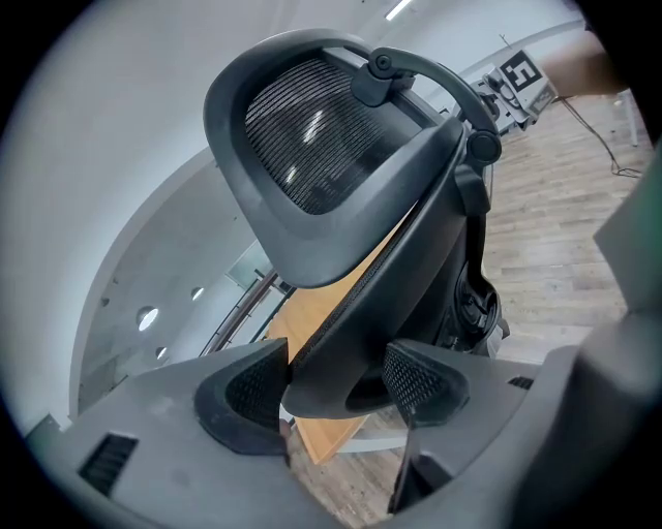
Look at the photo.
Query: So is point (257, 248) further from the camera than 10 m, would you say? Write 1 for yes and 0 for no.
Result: 0
